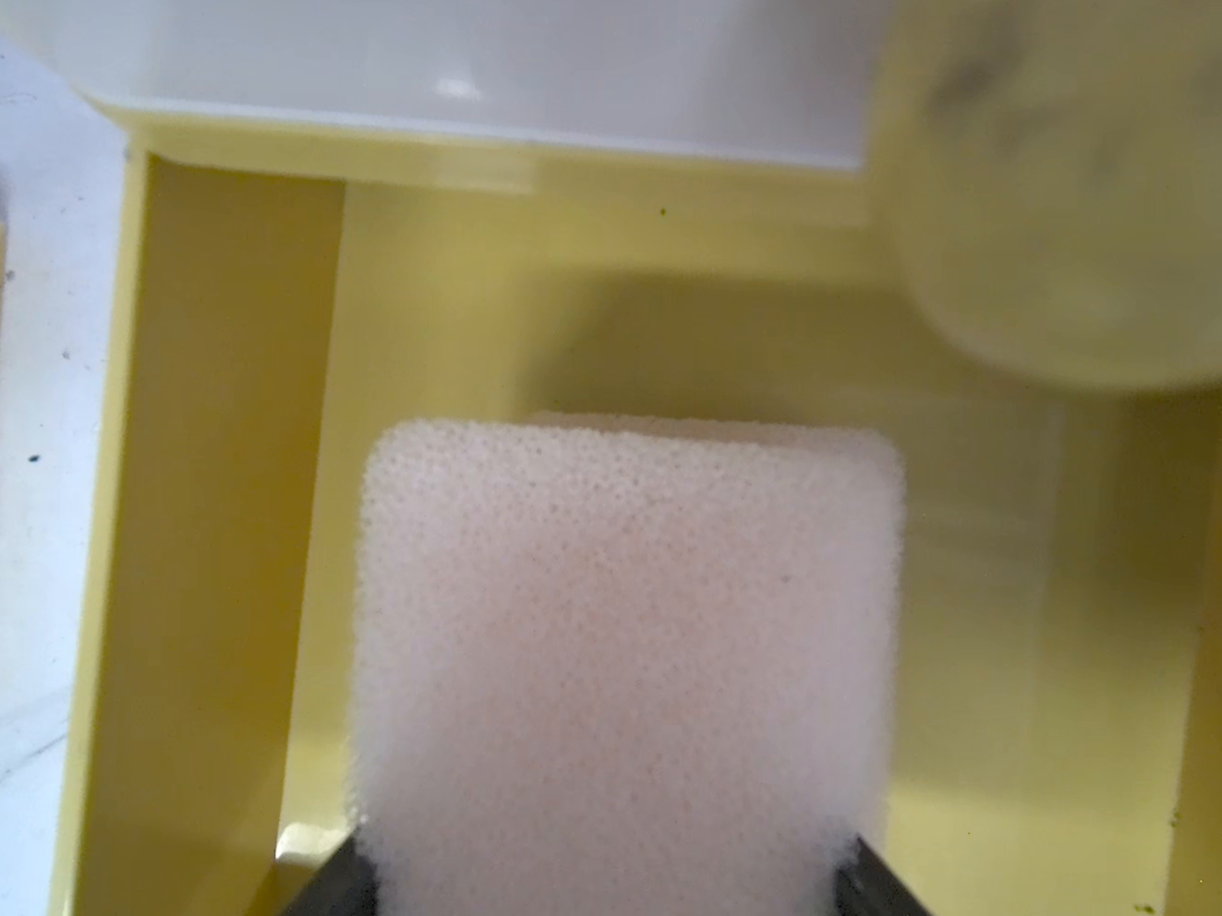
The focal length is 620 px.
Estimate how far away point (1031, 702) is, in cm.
13.1
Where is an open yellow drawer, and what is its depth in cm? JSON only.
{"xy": [206, 533], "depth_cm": 10.4}
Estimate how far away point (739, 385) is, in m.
0.14
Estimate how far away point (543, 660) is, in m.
0.08
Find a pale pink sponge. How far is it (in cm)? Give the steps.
Position in the image: (630, 676)
Opposite edges: (353, 736), (887, 751)
Apparent size = sqrt((887 - 353)^2 + (751 - 736)^2) = 534 px
Real size: about 7.0 cm
Depth = focal length * real size / apparent size = 620 * 7.0 / 534 = 8.1 cm
